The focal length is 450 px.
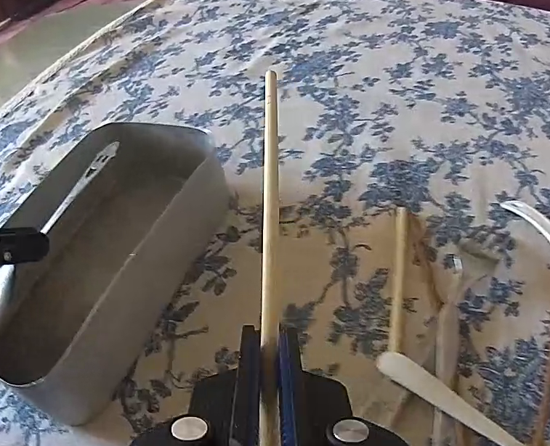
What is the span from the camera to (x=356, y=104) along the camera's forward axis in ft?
1.28

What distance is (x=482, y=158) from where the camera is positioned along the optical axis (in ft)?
1.06

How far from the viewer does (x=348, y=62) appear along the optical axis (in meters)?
0.46

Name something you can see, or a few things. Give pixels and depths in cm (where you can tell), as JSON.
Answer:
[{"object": "pale chopstick", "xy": [270, 207]}, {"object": "counter", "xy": [416, 91], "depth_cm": 39.9}]

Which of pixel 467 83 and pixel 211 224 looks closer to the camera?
pixel 211 224

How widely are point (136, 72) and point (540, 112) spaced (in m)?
0.47

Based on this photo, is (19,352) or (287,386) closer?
(287,386)

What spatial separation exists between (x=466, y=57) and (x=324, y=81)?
166 mm

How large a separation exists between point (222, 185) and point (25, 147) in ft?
0.95

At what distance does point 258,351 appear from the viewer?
0.366ft

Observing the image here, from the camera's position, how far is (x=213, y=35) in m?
0.57

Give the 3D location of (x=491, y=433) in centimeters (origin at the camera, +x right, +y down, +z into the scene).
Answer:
(10.4, 10.0, 17.9)

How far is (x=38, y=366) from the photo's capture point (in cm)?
24.8

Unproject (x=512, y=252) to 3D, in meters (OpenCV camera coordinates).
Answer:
(0.151, 0.018, 0.257)

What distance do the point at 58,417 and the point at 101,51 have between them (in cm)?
56.8

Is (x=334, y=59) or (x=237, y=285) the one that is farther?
(x=334, y=59)

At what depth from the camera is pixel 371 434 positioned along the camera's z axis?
77mm

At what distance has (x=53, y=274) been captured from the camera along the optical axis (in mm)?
302
